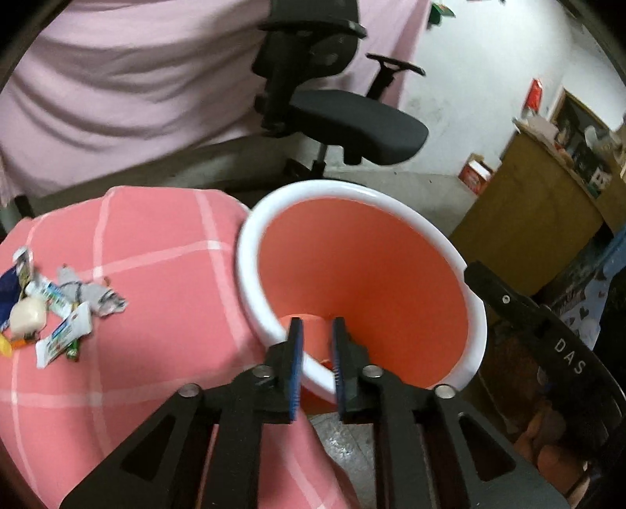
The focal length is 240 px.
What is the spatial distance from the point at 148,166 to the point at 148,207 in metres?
0.81

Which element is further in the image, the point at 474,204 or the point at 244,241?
the point at 474,204

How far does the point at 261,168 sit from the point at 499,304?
109.6 centimetres

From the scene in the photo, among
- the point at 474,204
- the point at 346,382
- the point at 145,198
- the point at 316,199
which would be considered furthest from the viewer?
the point at 474,204

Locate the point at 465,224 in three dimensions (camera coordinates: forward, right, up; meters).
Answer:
(0.733, 0.541, 0.142)

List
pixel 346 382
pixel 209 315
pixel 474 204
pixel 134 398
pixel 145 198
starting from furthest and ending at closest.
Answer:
1. pixel 474 204
2. pixel 145 198
3. pixel 209 315
4. pixel 134 398
5. pixel 346 382

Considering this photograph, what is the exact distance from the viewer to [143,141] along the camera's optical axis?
0.60 metres

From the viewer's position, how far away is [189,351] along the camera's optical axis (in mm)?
131

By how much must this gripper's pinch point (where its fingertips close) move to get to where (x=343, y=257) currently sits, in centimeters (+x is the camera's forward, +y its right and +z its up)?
(19.9, 4.0, 4.5)

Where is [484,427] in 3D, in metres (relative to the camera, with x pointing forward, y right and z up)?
(0.044, 0.049, -0.048)

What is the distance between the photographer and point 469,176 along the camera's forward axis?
5.855 ft

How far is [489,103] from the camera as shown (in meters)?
1.19

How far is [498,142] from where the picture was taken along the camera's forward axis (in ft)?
5.53

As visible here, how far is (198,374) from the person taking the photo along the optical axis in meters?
0.12

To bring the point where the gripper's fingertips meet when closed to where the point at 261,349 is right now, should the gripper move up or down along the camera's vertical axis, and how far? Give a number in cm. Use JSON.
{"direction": "down", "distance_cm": 2.2}

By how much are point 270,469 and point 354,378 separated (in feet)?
0.30

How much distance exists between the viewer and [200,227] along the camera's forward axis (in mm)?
199

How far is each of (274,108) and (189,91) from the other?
434 mm

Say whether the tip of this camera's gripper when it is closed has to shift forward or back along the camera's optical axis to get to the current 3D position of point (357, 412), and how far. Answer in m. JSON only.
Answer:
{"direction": "back", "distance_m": 0.066}

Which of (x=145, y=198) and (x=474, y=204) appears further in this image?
(x=474, y=204)

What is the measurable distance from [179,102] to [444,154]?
5.814 feet

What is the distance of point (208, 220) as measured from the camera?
0.690 feet

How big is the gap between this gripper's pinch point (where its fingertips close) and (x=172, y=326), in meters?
0.10

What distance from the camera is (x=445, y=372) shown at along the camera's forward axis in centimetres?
20.4

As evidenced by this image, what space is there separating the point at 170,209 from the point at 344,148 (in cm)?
36.4

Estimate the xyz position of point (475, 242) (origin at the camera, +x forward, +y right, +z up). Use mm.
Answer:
(703, 561, 75)

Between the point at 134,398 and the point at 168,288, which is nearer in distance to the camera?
the point at 134,398
